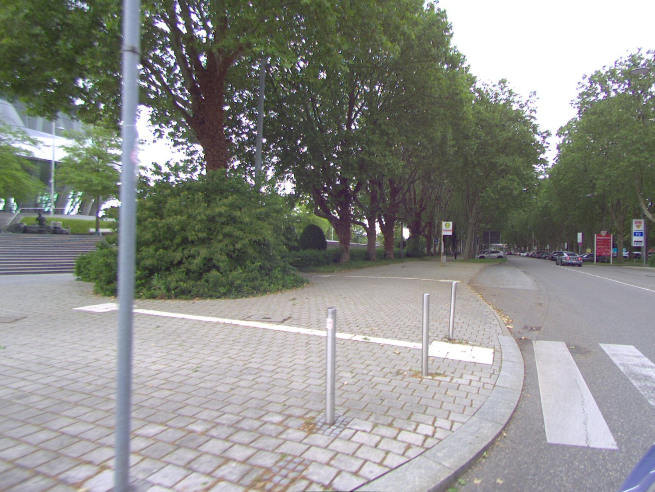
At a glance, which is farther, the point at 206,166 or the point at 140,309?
the point at 206,166

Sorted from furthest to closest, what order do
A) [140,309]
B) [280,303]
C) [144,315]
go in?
[280,303]
[140,309]
[144,315]

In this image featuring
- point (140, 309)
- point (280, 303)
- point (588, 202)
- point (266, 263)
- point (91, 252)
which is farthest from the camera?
point (588, 202)

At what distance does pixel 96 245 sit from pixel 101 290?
1.26m

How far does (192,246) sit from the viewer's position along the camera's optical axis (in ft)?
36.5

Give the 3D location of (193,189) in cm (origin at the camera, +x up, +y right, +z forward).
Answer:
(166, -407, 1253)

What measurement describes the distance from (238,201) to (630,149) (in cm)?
4569

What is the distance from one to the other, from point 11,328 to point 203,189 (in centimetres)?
636

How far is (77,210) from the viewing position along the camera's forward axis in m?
69.0

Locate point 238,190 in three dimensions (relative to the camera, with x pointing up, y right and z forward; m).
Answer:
(1.66, -2.75, 12.64)

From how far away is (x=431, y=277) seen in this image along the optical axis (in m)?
18.5

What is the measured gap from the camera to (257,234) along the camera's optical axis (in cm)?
1200

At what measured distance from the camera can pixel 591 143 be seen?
41528 mm

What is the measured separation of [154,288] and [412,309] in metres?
6.22

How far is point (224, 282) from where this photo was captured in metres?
10.5

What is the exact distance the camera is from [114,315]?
7844mm

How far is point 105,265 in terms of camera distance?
10.6 metres

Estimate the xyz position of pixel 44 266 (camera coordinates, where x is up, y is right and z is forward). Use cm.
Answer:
(-98, -1403, 2068)

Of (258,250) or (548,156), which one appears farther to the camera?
(548,156)

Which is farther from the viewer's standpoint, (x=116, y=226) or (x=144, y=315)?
(x=116, y=226)

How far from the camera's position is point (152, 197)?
1128 cm

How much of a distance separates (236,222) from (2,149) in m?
34.2

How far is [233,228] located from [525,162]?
36.6 m
